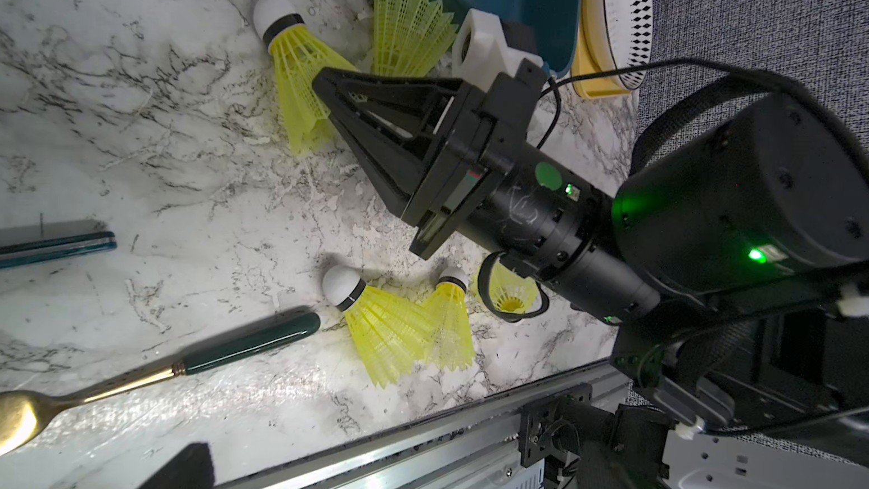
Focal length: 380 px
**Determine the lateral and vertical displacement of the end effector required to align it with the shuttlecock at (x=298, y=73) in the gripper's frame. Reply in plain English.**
It's 0.047 m left and 0.074 m up in the gripper's frame.

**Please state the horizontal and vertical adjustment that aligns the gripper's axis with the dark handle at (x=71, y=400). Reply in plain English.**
To line the gripper up with the dark handle at (x=71, y=400) in its own frame, it should move 0.145 m left and 0.049 m down.

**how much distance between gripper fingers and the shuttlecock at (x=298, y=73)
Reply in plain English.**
Looks like 0.180 m.

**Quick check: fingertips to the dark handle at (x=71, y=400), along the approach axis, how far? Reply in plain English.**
Approximately 0.063 m.

